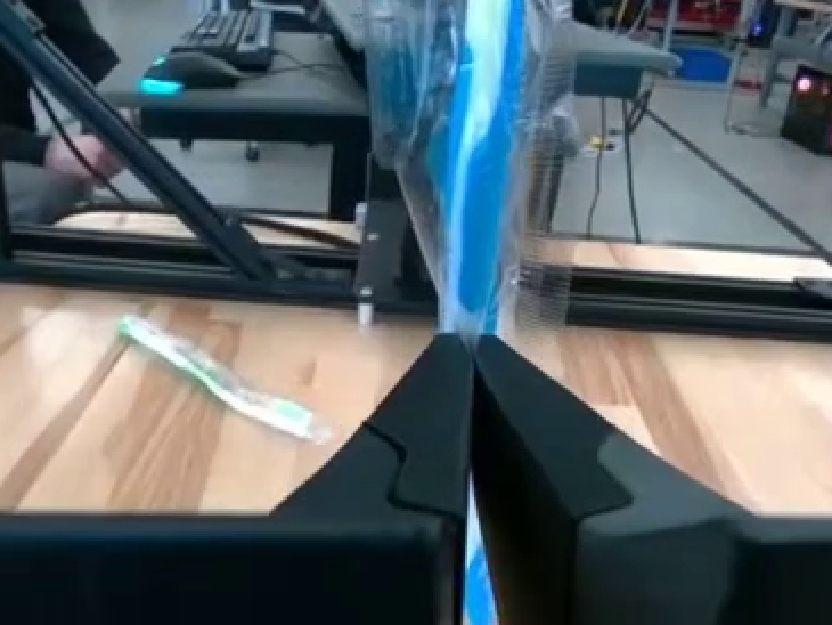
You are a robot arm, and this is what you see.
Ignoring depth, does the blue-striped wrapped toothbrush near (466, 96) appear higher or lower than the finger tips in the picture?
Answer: Higher
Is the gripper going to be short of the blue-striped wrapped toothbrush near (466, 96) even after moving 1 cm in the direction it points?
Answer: Yes
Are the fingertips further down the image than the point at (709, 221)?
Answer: Yes
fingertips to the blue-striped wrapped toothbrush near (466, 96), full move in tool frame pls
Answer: 0.1 cm to the right, then 3.5 cm up, then 2.4 cm forward
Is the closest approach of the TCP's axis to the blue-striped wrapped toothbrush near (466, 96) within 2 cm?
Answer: No
